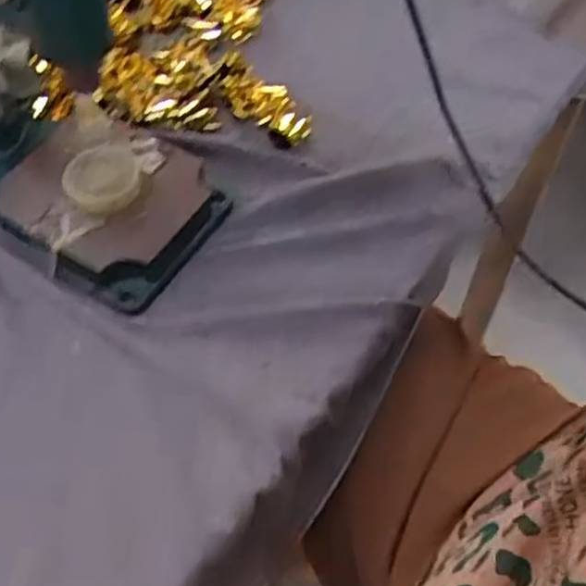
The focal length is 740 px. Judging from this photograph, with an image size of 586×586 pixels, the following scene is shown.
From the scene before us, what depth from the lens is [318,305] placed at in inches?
18.33

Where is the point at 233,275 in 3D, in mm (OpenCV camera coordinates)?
(-39, -12, 478)

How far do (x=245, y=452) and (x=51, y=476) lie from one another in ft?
0.398

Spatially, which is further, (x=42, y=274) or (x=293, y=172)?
(x=293, y=172)

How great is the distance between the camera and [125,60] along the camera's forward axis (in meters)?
0.586

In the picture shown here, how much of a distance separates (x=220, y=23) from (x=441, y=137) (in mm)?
209

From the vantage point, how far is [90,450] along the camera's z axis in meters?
0.439

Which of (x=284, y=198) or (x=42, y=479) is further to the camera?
(x=284, y=198)

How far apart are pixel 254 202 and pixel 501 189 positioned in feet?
0.581

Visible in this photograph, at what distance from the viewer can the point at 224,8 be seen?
60.7 centimetres

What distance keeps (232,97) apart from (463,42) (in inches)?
7.42

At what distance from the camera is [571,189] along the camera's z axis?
1260mm

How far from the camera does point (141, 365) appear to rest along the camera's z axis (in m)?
0.447

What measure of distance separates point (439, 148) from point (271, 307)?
175 millimetres

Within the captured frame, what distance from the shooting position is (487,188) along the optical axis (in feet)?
1.757

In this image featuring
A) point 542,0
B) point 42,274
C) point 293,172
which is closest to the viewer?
point 542,0

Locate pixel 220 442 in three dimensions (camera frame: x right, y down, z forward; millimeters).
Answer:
(-42, 86, 426)

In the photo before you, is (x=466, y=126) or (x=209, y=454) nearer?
(x=209, y=454)

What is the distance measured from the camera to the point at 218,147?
536mm

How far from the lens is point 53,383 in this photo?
0.447 metres

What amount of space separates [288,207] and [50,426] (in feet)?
0.702

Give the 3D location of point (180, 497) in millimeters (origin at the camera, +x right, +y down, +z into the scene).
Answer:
(-65, 117, 421)

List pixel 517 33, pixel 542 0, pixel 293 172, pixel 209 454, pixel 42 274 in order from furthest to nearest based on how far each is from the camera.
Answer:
pixel 517 33 → pixel 293 172 → pixel 42 274 → pixel 209 454 → pixel 542 0
